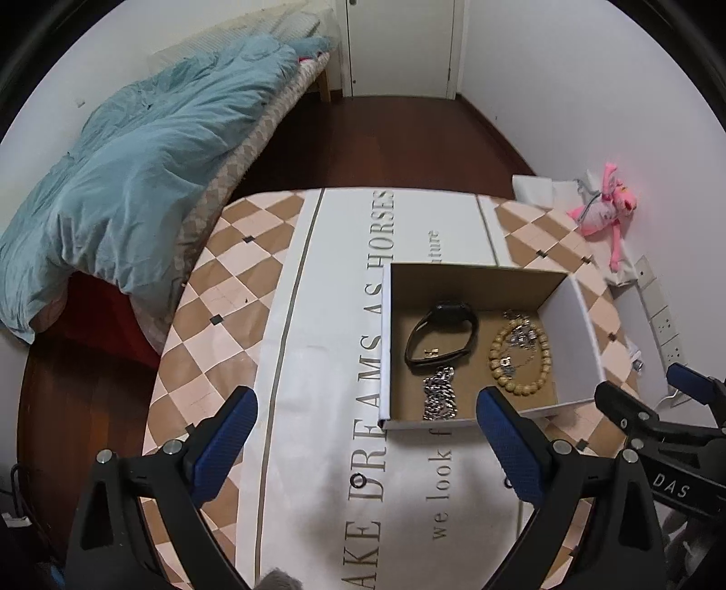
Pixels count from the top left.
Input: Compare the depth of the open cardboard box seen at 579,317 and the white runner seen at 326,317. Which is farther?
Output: white runner
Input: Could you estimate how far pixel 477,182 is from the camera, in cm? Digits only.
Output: 112.7
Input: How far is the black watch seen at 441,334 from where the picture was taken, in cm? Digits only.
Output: 25.9
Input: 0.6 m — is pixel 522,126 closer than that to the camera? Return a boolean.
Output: False
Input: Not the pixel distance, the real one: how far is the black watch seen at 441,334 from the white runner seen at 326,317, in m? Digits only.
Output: 0.114
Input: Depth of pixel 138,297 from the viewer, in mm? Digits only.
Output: 277
